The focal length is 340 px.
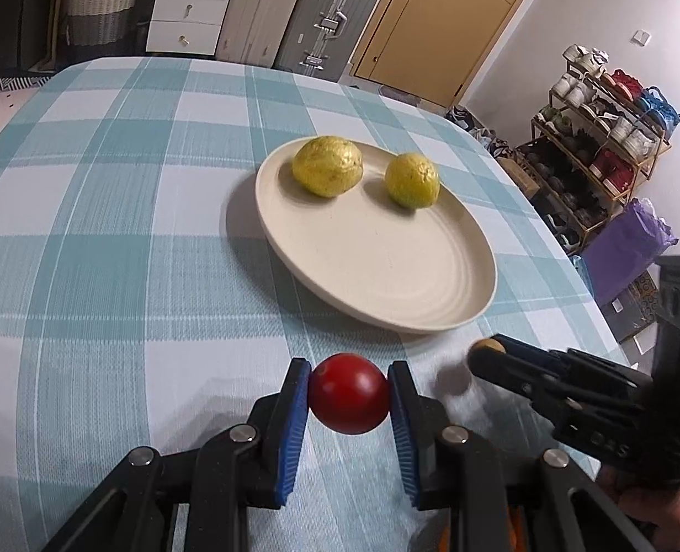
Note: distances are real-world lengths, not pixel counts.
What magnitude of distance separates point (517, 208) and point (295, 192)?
1.286ft

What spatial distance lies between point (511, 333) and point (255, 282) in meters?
0.241

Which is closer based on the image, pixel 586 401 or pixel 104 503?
pixel 104 503

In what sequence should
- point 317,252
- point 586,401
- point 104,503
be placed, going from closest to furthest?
point 104,503 < point 586,401 < point 317,252

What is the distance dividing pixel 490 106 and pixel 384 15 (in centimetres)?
117.8

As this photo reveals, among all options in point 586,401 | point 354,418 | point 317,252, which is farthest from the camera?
point 317,252

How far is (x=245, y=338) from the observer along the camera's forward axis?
0.649ft

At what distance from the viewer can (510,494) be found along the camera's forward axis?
60mm

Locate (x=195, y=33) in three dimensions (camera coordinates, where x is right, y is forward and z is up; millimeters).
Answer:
(-682, 1179, 1131)

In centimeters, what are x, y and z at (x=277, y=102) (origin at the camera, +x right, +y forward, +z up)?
(-8.5, 41.2, 23.5)

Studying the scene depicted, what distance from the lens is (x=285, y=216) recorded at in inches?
10.60

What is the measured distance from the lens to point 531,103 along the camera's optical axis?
2056 mm

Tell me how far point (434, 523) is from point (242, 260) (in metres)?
0.218

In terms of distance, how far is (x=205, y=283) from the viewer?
21.0cm

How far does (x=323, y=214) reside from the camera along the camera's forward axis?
29.0 cm

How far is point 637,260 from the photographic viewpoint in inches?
47.45

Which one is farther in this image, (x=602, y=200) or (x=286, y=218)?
(x=602, y=200)

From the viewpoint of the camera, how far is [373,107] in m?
0.528

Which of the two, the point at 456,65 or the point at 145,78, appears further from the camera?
the point at 456,65

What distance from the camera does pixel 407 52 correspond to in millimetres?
2214

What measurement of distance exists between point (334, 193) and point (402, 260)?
83mm

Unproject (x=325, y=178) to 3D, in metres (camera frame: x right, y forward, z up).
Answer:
(-0.012, 0.270, 0.080)

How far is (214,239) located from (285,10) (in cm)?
154.7
